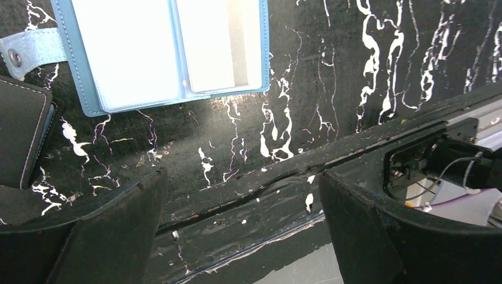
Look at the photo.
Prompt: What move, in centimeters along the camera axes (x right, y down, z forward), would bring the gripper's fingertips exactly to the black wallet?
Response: (-14.2, -4.2, 1.9)

